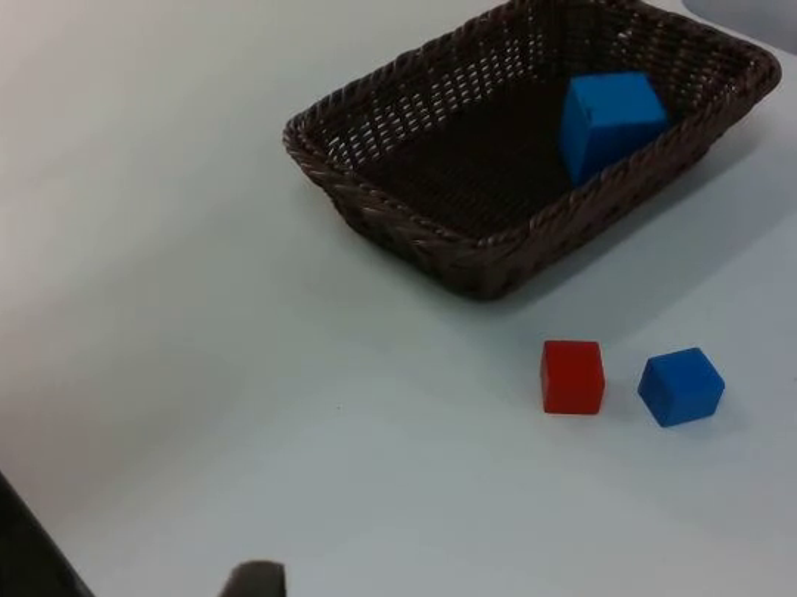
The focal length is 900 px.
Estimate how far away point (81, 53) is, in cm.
77.8
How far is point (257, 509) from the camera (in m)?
0.462
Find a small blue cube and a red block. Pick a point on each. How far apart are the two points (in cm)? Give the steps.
Small blue cube: pixel (614, 114), depth ≈ 56.1 cm
Red block: pixel (571, 364), depth ≈ 47.9 cm
Offset across the image ≈ 16.4 cm
Depth offset = 56.1 - 47.9 = 8.2 cm
Total distance = √(offset across the image² + depth offset²) = √(16.4² + 8.2²) = 18.3 cm
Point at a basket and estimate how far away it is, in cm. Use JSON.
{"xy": [434, 155], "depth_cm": 63.6}
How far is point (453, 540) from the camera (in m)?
0.443
